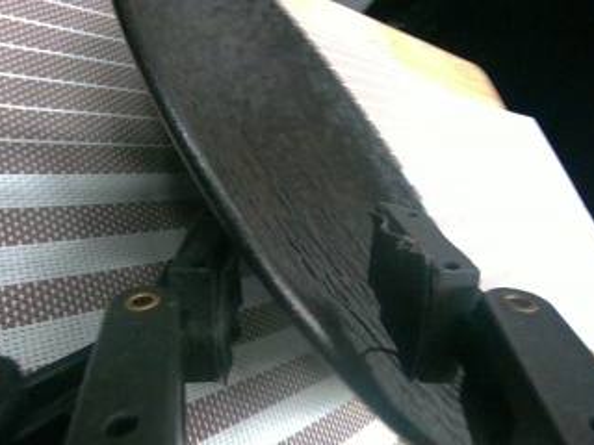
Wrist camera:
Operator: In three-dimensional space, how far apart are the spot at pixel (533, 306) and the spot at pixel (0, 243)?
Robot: Around 4.9 inches.
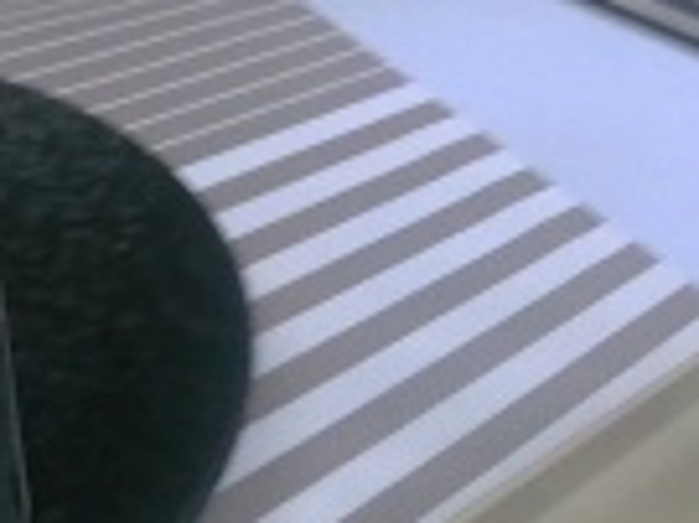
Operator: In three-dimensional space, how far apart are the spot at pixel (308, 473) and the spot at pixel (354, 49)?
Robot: Around 7.7 inches.
